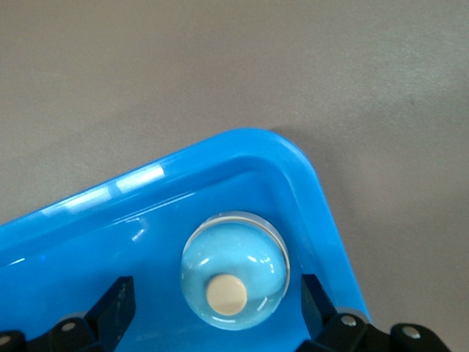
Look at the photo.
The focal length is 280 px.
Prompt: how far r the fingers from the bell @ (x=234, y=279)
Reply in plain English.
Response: The distance separating the bell @ (x=234, y=279) from the fingertips is 30 millimeters.

